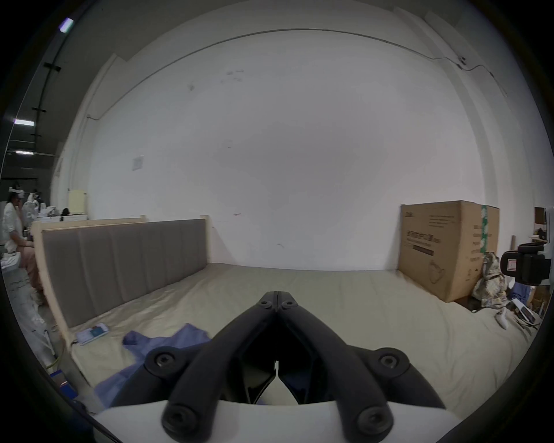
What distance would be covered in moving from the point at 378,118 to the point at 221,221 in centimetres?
155.5

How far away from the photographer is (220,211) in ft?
4.109

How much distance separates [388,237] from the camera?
3.424 feet

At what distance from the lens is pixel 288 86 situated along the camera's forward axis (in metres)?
1.099

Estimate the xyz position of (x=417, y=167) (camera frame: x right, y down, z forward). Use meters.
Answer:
(1.138, -0.443, 0.956)

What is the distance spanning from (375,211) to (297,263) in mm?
688

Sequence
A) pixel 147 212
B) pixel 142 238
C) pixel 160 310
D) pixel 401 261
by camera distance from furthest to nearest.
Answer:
pixel 147 212 > pixel 401 261 > pixel 142 238 > pixel 160 310

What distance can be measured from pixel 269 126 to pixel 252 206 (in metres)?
0.651

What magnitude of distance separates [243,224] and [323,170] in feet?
2.325

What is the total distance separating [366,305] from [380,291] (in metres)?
0.188

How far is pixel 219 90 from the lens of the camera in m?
1.206

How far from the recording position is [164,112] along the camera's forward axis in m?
1.335

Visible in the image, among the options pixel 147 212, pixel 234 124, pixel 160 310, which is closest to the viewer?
pixel 160 310

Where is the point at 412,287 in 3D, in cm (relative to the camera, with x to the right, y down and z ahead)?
(78.4, 38.0, 68.9)

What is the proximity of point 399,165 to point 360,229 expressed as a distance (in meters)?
0.613

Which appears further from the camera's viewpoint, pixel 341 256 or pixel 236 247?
pixel 236 247

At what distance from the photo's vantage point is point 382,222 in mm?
1048

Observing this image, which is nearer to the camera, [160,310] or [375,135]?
[160,310]

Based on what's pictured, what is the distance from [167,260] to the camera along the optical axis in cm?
77.5

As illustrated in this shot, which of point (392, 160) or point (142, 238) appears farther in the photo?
point (392, 160)

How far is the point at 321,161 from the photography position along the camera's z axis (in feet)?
3.612

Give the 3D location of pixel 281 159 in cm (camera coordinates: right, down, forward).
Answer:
(3.2, -46.6, 114.8)

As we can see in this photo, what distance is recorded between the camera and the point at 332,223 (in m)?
1.113
